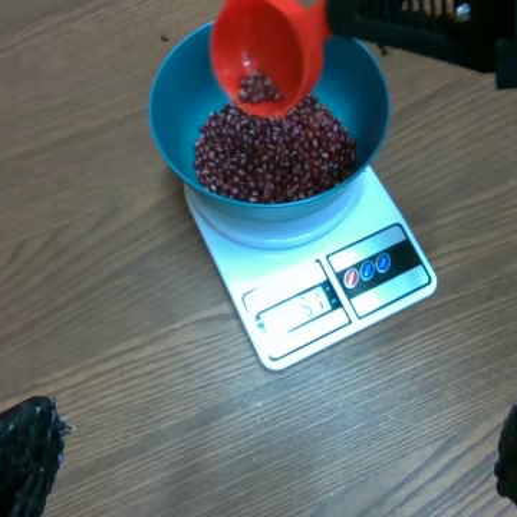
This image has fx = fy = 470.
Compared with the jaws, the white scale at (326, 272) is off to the right.
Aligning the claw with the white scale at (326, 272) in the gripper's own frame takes 3.0 cm right and 9.7 cm down.
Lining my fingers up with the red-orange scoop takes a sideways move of 1.0 cm left.
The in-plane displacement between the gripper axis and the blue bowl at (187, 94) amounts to 7.8 cm left and 2.9 cm up.
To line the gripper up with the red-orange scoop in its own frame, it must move 7.2 cm up.
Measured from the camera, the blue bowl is 35.9 cm away.
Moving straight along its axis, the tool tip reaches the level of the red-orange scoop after 20.8 cm.
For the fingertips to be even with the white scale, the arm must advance 25.3 cm.
